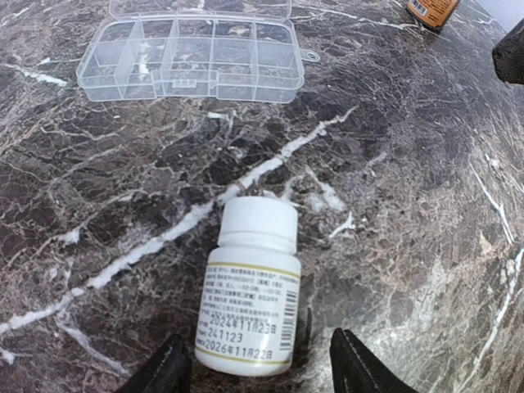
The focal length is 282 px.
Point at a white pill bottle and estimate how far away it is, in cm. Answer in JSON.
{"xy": [250, 286], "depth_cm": 8.2}
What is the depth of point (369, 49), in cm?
19.1
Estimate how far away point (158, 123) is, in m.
0.138
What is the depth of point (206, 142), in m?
0.137
